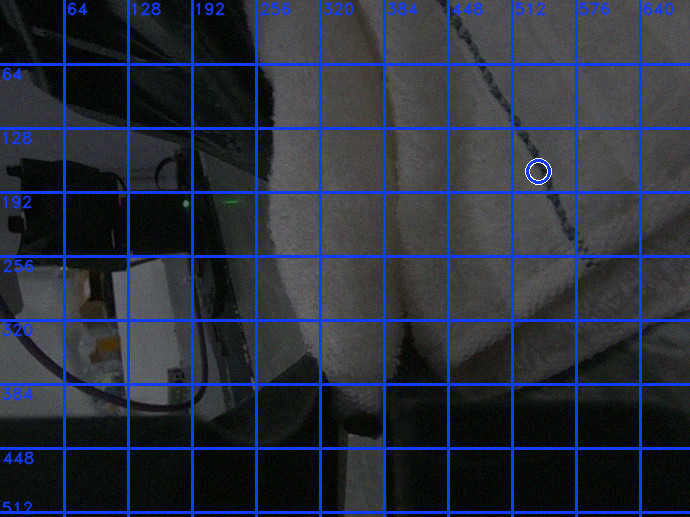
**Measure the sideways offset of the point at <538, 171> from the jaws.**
The TCP must translate sideways to align with the point at <538, 171>, by 33 mm right.

